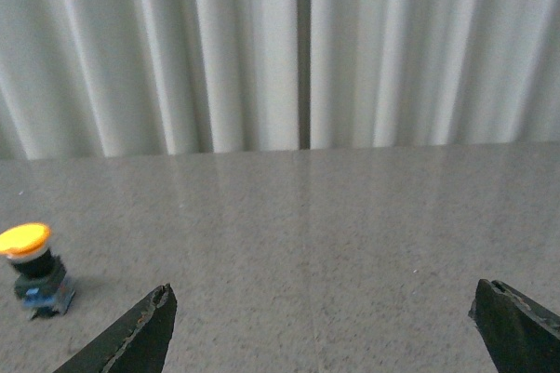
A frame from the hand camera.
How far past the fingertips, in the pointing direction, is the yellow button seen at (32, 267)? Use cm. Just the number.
15.6
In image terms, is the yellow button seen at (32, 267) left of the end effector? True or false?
true
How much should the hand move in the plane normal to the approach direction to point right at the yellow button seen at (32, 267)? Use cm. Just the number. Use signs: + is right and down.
-21.1, 11.8
